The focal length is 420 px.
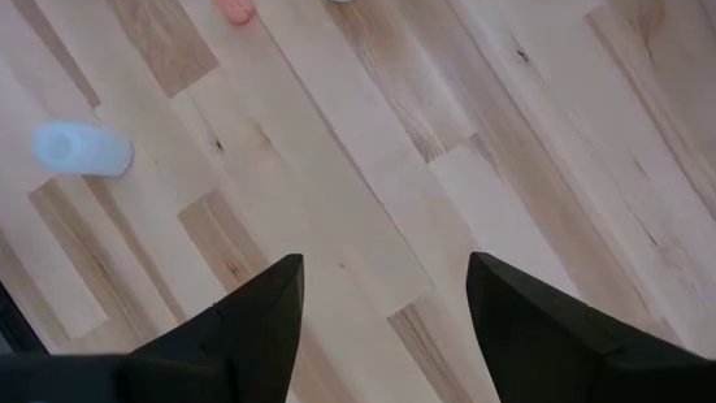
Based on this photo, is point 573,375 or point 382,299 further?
point 382,299

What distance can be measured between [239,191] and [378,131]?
11.2cm

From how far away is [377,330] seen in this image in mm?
315

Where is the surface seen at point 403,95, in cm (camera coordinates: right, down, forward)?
(3.3, -7.8, 31.0)

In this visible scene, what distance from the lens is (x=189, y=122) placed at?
30.9 centimetres

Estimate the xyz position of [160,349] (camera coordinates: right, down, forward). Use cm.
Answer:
(-2.9, 2.1, 6.0)

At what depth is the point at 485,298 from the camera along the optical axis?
9.4 centimetres

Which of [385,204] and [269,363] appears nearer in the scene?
[269,363]

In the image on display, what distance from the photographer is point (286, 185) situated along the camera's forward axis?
311 millimetres

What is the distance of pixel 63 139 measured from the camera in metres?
0.25

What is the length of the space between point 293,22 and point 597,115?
0.767 feet

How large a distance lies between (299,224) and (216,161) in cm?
7.7

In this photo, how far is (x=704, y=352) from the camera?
0.32m

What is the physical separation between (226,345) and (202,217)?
0.27 metres

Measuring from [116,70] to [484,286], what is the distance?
320mm

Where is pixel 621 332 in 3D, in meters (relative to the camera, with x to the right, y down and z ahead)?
(0.041, 0.020, 0.066)

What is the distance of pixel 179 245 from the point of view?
0.31m

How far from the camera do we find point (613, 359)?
58mm

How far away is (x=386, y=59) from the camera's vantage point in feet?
1.01

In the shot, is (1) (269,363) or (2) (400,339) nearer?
(1) (269,363)

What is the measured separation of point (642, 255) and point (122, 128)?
0.40m
